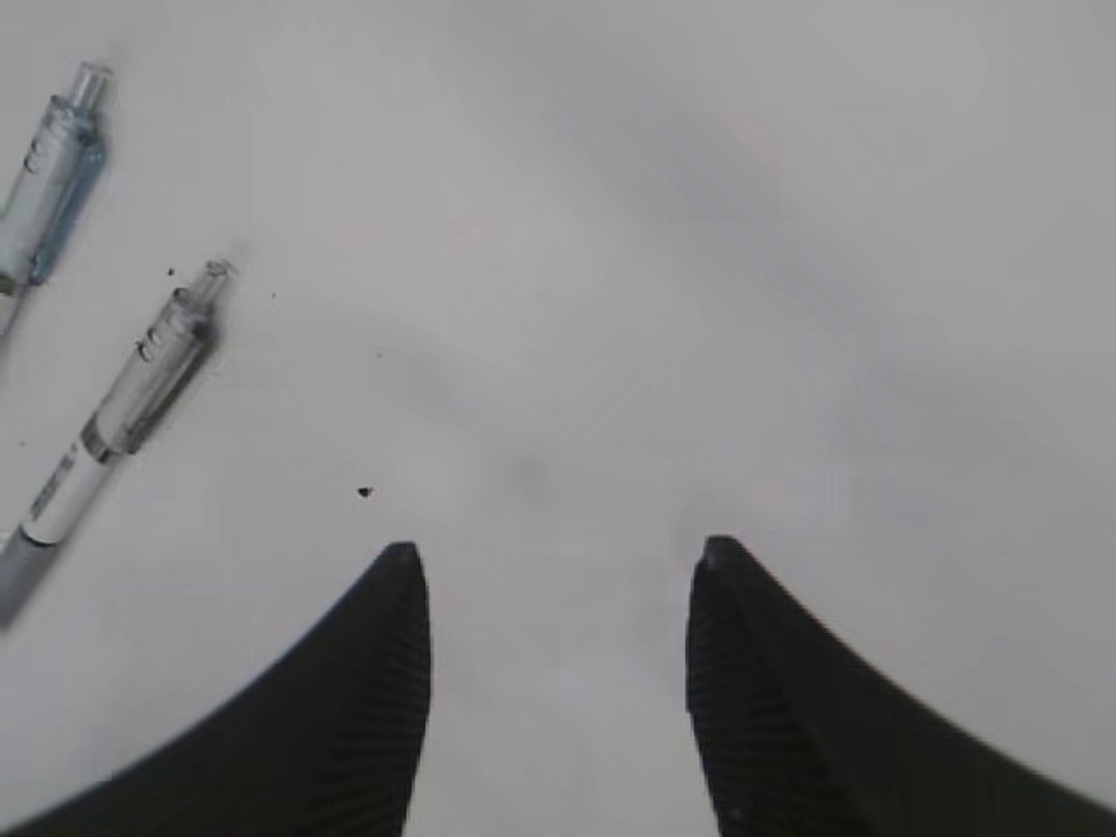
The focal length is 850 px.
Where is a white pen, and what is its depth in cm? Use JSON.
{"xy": [168, 356], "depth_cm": 22.4}
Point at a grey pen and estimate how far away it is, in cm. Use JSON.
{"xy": [63, 161], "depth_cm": 22.1}
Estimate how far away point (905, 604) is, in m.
0.226
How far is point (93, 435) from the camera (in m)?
0.230
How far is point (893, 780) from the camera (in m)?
0.066
